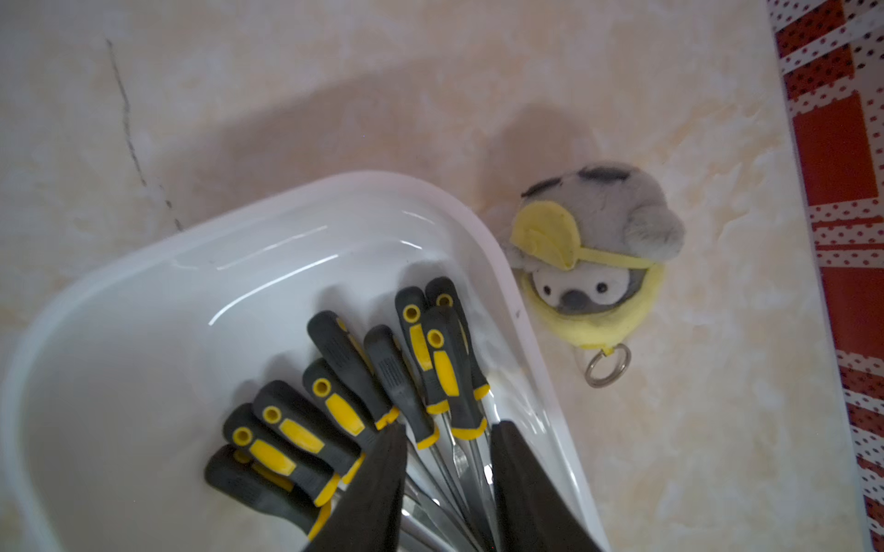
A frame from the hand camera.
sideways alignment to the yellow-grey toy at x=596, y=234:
6.1 cm right.
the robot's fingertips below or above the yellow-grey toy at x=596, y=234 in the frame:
Below.
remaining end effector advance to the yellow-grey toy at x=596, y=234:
5.7 cm.
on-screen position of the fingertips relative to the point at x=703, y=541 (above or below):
Above.
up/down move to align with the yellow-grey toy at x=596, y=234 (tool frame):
4.4 cm up.
